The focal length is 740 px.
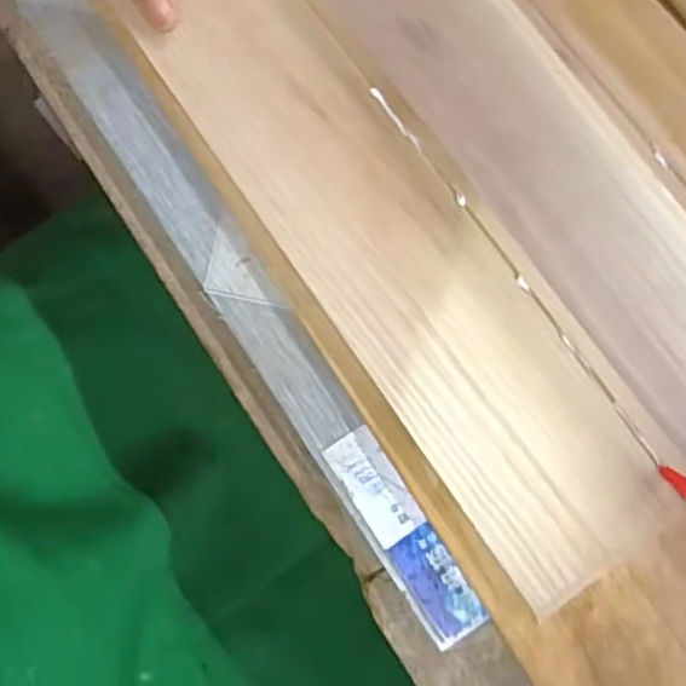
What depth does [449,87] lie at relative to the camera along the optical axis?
367 mm

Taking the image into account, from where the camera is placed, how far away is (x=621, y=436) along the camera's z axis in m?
0.345

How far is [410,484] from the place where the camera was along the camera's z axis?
0.351 m

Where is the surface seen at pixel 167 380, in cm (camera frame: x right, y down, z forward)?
(-11.5, 2.3, 48.1)

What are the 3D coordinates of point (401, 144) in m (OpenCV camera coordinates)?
(0.029, -0.100, 0.365)

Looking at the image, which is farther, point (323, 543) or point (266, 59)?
point (323, 543)

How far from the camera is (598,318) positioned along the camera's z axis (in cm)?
35.7

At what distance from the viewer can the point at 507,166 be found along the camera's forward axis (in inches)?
14.20

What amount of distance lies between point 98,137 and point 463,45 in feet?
0.651

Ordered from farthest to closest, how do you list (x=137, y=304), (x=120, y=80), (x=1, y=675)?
(x=137, y=304), (x=120, y=80), (x=1, y=675)

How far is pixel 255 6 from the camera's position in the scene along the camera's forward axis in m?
0.369

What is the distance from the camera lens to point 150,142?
37.7 centimetres

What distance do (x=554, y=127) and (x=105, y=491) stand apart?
312mm

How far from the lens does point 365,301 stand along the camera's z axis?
35.0 centimetres

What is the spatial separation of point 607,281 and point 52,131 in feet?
3.156

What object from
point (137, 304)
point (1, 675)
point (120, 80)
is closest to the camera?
point (1, 675)

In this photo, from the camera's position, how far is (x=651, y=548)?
344mm

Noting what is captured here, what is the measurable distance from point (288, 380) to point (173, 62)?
173 millimetres

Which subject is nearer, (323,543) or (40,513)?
(40,513)

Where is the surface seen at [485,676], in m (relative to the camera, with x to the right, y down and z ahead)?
(0.065, 0.153, 0.357)

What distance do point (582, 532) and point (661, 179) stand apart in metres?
0.173

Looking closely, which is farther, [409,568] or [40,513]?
[40,513]

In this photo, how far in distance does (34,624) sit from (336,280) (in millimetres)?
218
